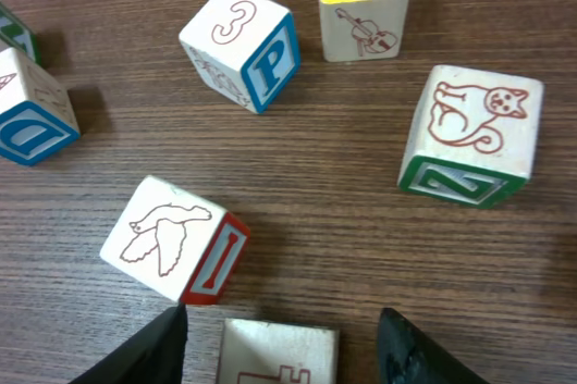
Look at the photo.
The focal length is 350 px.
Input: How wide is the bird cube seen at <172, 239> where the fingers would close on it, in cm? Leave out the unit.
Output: 4.0
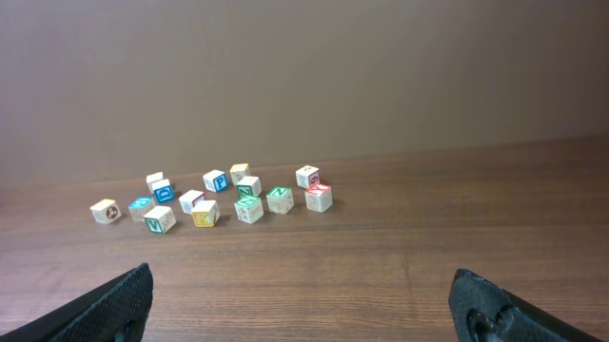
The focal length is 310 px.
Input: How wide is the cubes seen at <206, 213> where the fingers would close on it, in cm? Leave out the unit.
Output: 4.1
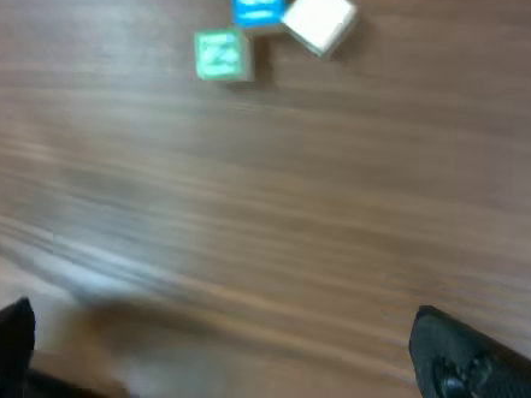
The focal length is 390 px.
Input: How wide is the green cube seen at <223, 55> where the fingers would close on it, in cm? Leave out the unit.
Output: 3.7
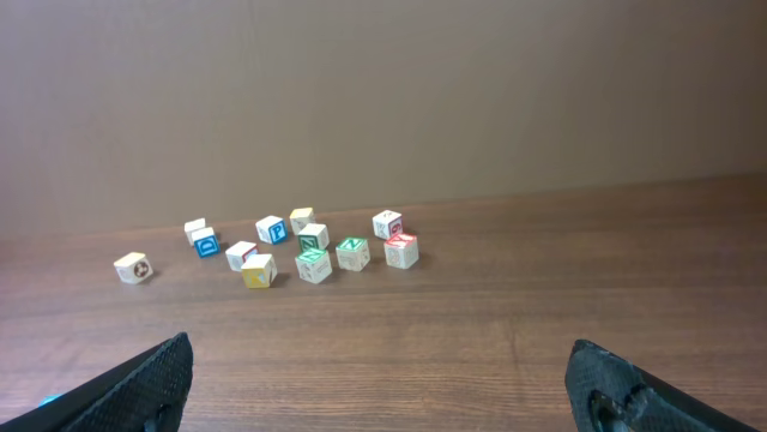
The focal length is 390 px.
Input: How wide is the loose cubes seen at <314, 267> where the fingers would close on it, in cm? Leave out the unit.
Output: 4.0
